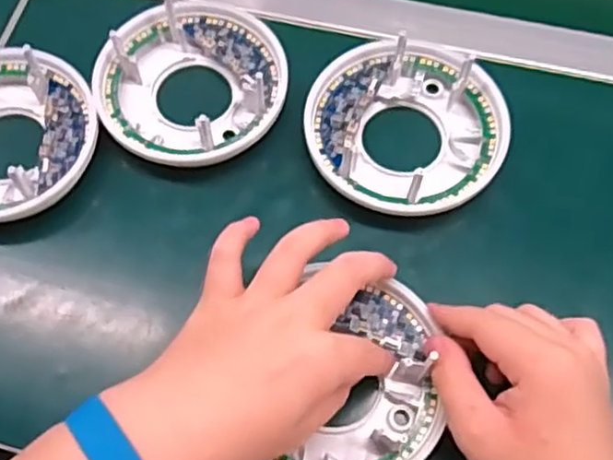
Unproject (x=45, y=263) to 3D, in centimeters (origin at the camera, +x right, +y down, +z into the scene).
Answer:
(-17.1, 2.2, 43.9)

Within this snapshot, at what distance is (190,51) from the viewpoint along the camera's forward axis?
0.505 m

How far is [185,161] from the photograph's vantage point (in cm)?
46.1

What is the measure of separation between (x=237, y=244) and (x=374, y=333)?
3.94 inches

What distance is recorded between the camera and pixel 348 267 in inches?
14.22

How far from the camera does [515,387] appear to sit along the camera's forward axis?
0.344 meters

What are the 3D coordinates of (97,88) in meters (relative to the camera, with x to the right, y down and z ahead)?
(-0.145, -0.097, 0.471)

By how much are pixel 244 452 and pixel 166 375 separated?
0.052 m

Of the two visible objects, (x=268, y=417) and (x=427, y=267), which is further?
(x=427, y=267)

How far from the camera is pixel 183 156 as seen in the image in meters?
0.461

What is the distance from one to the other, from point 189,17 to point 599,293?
13.24 inches

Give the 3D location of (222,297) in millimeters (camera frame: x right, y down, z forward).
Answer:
(-45, 36, 360)

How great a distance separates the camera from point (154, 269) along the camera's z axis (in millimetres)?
440

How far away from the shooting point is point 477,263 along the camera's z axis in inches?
17.55

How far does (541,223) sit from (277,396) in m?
0.235

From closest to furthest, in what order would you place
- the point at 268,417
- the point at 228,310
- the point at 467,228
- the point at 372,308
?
the point at 268,417 → the point at 228,310 → the point at 372,308 → the point at 467,228

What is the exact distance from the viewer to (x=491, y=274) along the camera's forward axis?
0.442 metres

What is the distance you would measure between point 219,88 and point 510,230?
0.225 metres

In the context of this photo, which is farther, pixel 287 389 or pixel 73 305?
pixel 73 305

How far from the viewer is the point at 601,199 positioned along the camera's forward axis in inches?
18.50

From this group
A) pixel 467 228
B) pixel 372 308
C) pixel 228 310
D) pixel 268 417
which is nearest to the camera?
pixel 268 417

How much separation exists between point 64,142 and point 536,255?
320 mm

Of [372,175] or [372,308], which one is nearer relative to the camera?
[372,308]
